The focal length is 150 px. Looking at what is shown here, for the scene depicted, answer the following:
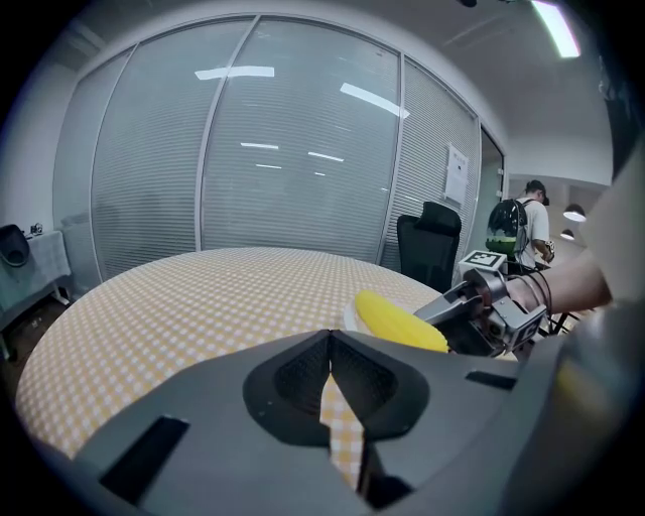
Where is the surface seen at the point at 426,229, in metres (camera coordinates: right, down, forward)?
(0.612, -0.167, 0.796)

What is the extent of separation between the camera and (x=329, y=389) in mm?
144

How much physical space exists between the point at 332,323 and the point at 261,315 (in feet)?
0.418

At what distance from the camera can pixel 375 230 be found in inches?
36.75

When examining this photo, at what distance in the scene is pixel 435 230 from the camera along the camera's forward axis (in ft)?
2.637

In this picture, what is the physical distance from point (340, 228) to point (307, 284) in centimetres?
55.3

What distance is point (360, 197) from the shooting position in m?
0.846

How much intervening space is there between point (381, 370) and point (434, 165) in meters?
1.383

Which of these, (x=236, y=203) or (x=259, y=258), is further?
(x=236, y=203)

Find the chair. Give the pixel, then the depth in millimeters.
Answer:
(428, 253), 819 millimeters

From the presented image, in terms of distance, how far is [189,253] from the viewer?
46.9 cm

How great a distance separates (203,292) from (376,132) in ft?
3.671

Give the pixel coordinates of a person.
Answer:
(529, 225)

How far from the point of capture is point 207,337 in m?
0.177

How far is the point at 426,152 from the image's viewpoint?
0.850 m

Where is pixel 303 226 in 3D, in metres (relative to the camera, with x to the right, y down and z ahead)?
(-0.108, -0.172, 0.822)

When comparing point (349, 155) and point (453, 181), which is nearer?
point (349, 155)

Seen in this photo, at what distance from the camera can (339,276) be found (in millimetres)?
475

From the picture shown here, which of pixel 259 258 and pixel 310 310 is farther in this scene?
pixel 259 258

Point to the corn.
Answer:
[398, 319]
